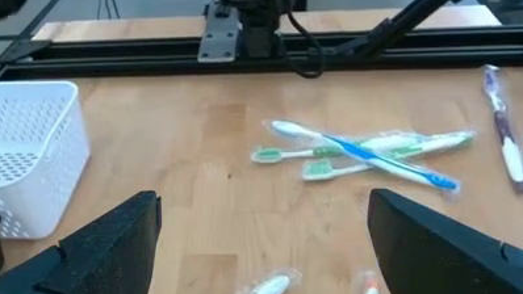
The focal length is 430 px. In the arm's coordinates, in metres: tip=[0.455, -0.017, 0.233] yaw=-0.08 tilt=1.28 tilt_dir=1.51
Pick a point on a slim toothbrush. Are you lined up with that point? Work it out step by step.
Slim toothbrush: at (418, 173)
Spot straight below the gripper: below the picture
Offset right in the picture ≈ 0.166 m
Offset up in the picture ≈ 0.228 m
Picture right, in the arm's axes = (cos(yaw), sin(yaw)) = (cos(-0.08), sin(-0.08)) = (0.997, -0.080)
Picture up, in the arm's axes = (-sin(yaw), cos(yaw)) = (0.080, 0.997)
Move = offset right · picture right + offset up · picture up = 0.166 · (0.997, -0.080) + 0.228 · (0.080, 0.997) = (0.184, 0.214) m
New position = tip + move = (0.455, -0.017) + (0.184, 0.214) = (0.639, 0.197) m
Length of the move = √(0.184² + 0.214²) = 0.282 m
Lined up (within 0.02 m)? 0.282 ≥ 0.02, so no
